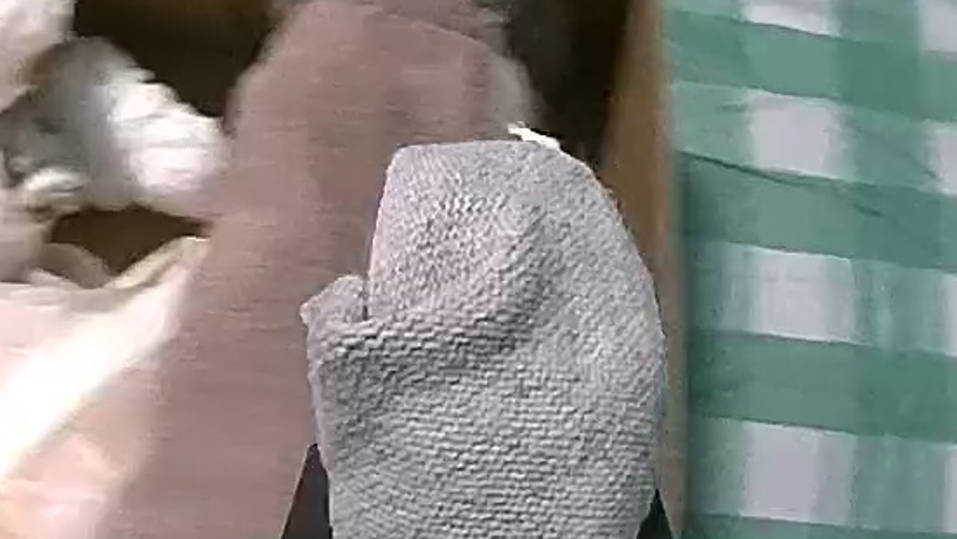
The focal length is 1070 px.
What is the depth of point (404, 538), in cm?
8.8
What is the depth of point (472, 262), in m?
0.10
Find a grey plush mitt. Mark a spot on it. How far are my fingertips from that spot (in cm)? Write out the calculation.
Where the fingertips would meet: pixel (464, 479), depth ≈ 13.1 cm
Grey plush mitt: pixel (488, 382), depth ≈ 9.0 cm
Ahead = object depth − fingertip depth = 9.0 − 13.1 = -4.1 cm
Right of the fingertips ≈ 0.2 cm
Down from the fingertips ≈ -1.9 cm
Straight-line distance = √(ahead² + right² + down²) = √((-4.1)² + 0.2² + (-1.9)²) = 4.5 cm
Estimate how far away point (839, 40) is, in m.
0.38
